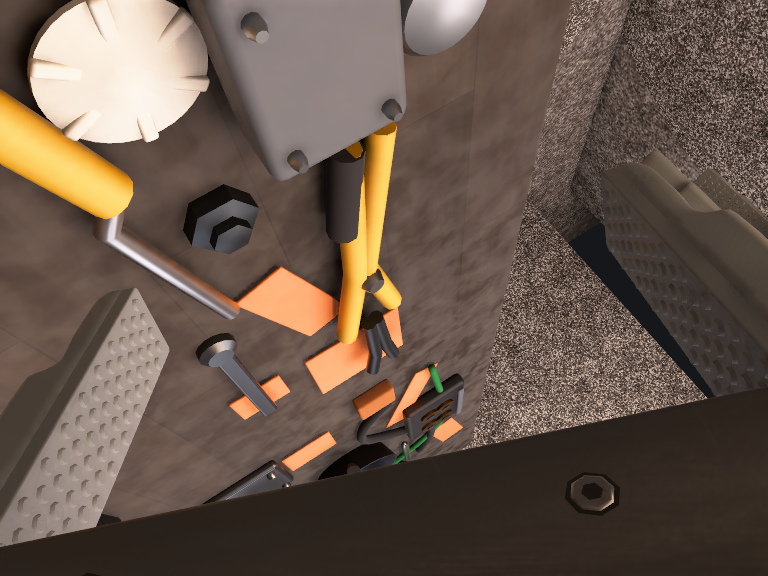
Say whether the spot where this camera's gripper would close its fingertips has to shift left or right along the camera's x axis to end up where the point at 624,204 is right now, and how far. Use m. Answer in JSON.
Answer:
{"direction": "right", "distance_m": 0.052}

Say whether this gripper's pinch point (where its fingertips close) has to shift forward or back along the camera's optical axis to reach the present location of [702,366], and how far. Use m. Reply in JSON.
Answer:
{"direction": "back", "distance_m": 0.046}

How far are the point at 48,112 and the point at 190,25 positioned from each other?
0.075 metres

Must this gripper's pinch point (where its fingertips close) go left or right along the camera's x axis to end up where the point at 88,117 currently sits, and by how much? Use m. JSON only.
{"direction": "left", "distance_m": 0.134}

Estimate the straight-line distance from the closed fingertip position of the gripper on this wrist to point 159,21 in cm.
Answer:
19.4

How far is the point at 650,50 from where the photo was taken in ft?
6.717

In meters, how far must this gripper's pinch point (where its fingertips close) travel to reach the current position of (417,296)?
0.583

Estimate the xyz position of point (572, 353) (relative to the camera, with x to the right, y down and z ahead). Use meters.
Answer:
(0.711, 0.247, 2.400)

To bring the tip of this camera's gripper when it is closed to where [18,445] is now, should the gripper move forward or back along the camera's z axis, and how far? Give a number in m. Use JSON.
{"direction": "back", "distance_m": 0.044}

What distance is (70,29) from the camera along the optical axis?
26.2cm

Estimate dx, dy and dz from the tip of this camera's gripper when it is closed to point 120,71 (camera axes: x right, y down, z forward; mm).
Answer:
(-114, -91, 129)

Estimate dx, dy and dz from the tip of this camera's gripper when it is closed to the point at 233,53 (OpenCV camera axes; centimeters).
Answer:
(-6.1, -9.5, 11.9)

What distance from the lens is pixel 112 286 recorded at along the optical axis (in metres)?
0.423

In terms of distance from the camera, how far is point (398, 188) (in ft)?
1.728

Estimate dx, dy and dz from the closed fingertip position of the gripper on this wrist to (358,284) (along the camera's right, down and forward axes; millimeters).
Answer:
(-19, 2, 395)

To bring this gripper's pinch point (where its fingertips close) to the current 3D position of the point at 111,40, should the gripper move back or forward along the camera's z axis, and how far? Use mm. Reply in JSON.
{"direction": "forward", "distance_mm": 120}

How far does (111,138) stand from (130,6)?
0.232ft

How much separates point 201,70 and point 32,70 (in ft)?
0.251

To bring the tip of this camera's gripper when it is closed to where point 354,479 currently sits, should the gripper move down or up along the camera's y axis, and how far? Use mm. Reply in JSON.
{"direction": "down", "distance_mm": 25}

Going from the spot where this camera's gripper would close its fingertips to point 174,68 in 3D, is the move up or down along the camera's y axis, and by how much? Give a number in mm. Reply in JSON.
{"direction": "up", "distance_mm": 98}
